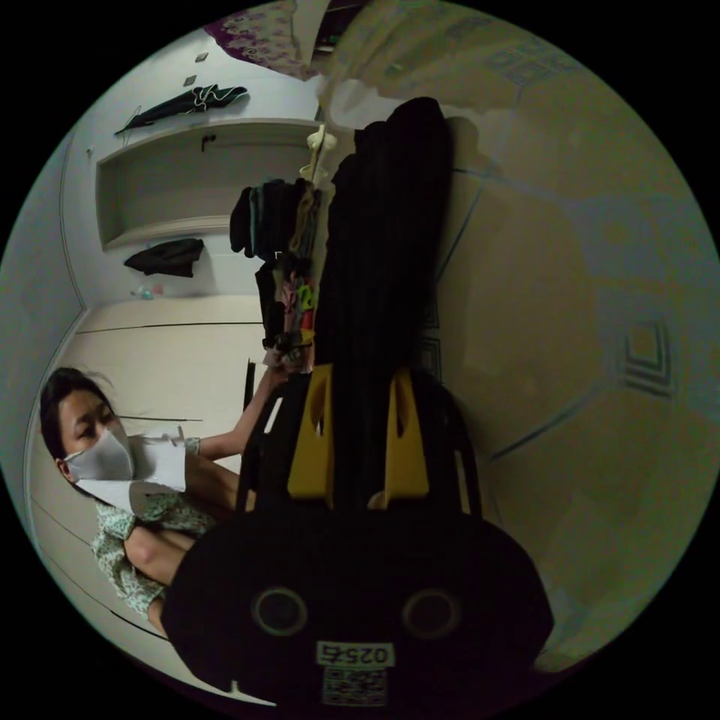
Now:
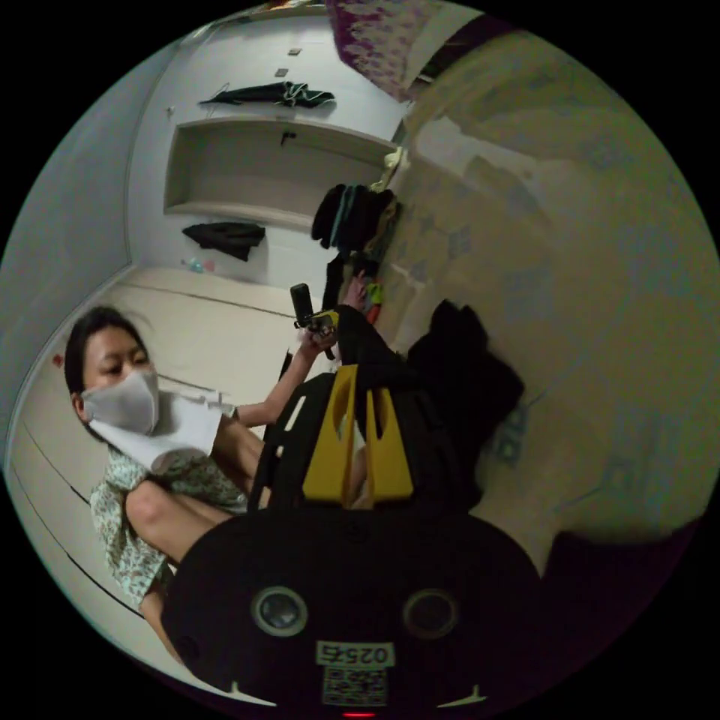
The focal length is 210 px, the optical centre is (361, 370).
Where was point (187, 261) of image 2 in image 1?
[136, 291]
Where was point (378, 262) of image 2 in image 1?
[308, 258]
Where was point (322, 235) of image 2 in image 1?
[244, 244]
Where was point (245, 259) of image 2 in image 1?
[190, 274]
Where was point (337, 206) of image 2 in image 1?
[249, 212]
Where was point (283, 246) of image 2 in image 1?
[224, 252]
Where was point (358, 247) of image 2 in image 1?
[283, 248]
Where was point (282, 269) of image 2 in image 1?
[228, 276]
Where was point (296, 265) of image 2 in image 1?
[241, 268]
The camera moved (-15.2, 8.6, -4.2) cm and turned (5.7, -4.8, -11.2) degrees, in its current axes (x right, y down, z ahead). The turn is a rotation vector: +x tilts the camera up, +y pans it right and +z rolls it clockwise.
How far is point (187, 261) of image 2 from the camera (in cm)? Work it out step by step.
Same point in image 1: (136, 291)
Lens distortion: too large to triangulate
Estimated depth ≈ 173.2 cm
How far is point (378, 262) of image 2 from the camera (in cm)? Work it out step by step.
Same point in image 1: (308, 258)
Lens distortion: too large to triangulate
Estimated depth ≈ 93.3 cm
